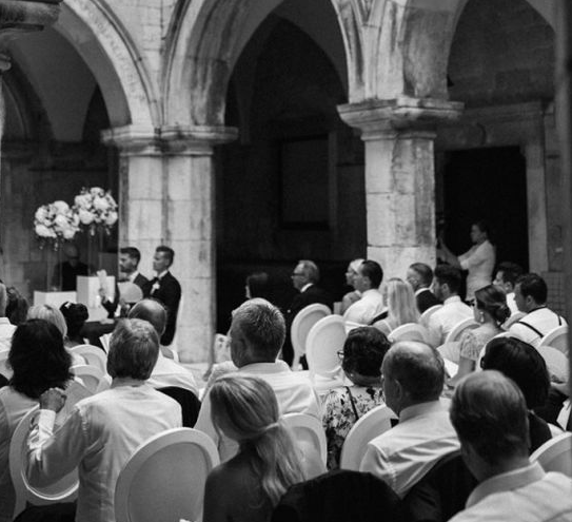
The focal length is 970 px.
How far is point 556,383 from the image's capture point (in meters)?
3.93

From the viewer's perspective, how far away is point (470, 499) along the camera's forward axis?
201 centimetres

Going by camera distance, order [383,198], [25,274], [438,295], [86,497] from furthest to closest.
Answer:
1. [25,274]
2. [383,198]
3. [438,295]
4. [86,497]

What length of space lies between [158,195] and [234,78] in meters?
5.00

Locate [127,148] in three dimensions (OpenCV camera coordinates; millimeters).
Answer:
(-1732, -1235, 10678)

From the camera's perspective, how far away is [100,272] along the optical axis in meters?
9.51

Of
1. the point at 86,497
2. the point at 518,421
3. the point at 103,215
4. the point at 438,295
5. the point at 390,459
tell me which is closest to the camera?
the point at 518,421

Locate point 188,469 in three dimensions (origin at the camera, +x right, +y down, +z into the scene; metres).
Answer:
(-0.30, 0.63, 2.95)

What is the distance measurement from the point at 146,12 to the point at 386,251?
14.0 feet

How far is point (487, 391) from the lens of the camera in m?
2.03

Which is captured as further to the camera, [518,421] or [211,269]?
[211,269]

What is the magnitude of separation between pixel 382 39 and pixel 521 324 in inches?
144

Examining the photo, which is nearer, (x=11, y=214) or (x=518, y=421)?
(x=518, y=421)

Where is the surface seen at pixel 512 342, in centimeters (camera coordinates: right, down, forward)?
(70, 25, 303)

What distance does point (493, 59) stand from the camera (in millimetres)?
11397

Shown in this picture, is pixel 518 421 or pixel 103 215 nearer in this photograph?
pixel 518 421

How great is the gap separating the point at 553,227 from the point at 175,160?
4258mm

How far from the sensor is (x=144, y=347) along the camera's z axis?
3224 mm

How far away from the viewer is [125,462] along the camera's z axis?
9.75ft

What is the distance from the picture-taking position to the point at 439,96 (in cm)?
804

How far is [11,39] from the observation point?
9.58 feet

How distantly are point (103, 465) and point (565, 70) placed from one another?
6.96 ft

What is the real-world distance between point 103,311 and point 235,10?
3.40 m
